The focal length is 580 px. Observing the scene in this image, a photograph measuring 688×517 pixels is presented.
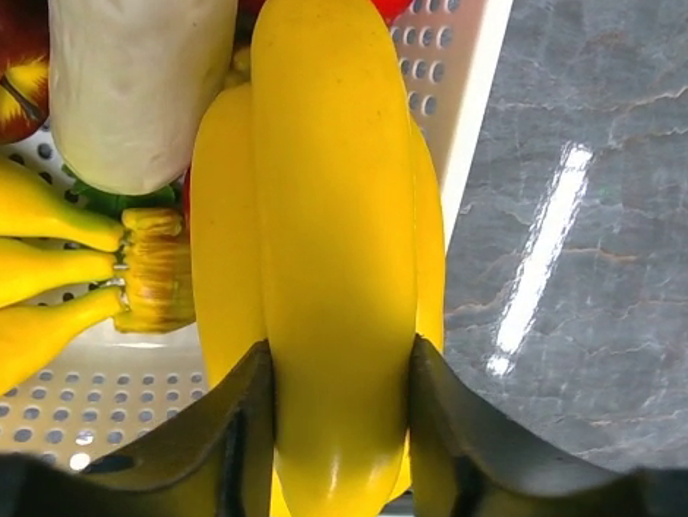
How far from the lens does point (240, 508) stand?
8.6cm

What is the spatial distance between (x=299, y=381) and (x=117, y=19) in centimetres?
10.2

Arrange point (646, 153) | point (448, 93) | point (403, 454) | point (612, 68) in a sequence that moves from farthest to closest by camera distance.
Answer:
1. point (646, 153)
2. point (612, 68)
3. point (448, 93)
4. point (403, 454)

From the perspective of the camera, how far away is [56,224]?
0.225 m

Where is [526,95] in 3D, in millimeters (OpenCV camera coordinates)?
(93, -82, 293)

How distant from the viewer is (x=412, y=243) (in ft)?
0.429

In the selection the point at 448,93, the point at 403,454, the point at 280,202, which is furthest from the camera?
the point at 448,93

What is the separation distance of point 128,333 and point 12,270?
54mm

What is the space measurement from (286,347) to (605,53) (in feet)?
0.838

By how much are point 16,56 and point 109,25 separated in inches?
1.96

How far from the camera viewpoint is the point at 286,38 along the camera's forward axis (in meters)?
0.129

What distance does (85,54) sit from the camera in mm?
156

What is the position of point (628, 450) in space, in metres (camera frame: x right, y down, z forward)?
(0.209, 0.141, 0.411)

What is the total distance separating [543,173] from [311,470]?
234 millimetres

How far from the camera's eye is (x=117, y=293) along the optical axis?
240 mm

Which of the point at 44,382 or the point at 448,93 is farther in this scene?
the point at 44,382

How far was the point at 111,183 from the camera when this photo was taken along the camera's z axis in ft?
0.649

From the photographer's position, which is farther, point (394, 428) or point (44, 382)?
point (44, 382)

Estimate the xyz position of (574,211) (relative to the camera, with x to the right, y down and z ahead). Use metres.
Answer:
(0.131, -0.026, 0.325)

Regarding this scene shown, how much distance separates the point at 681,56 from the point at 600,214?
0.092m

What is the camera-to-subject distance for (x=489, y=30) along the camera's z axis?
0.182 m

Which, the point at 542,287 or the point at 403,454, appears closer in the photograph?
the point at 403,454

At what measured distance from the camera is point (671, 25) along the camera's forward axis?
30.0cm
